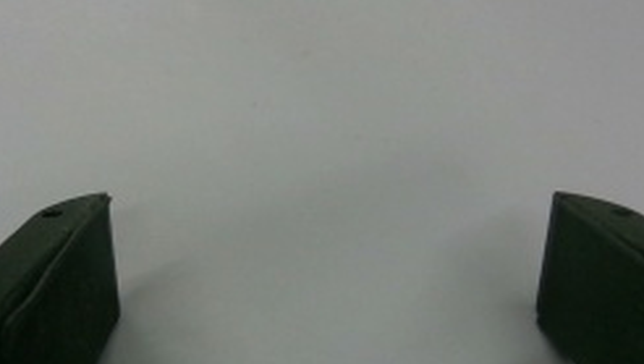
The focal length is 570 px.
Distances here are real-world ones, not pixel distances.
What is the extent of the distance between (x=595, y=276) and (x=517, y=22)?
10.2 cm

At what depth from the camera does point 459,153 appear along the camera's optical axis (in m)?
0.131

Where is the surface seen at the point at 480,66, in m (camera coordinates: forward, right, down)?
(0.151, 0.041, -0.030)

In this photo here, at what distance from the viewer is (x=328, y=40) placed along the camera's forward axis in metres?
0.154

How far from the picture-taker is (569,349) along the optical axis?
0.317ft

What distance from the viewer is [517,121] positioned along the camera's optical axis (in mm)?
139

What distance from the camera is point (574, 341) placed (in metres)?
0.092

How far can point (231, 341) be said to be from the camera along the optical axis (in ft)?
0.329

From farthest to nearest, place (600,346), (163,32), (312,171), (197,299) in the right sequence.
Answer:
(163,32) > (312,171) > (197,299) > (600,346)

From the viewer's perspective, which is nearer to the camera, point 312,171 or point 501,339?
point 501,339

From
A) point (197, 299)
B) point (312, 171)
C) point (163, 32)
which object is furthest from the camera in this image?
point (163, 32)

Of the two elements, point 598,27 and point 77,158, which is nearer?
point 77,158

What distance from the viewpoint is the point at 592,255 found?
0.268 feet

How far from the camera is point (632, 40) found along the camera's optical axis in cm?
16.1

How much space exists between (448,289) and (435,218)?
0.052ft

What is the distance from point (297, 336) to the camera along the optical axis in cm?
10.2

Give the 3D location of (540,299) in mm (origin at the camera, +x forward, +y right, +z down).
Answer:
(107, 40, 22)

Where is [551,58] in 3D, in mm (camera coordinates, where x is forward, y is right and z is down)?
(155, 60, -33)

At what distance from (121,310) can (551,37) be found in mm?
131

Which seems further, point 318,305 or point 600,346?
point 318,305

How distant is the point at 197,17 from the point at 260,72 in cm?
2.9

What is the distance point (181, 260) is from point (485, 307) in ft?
0.192

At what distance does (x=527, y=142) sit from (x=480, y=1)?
0.055m
